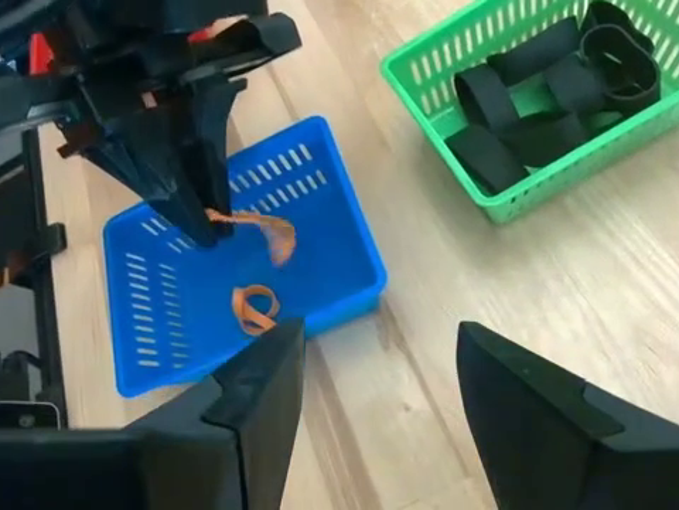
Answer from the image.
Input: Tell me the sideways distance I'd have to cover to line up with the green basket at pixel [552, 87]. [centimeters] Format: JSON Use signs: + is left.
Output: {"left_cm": -10.4}
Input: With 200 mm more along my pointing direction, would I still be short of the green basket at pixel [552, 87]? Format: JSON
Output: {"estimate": false}
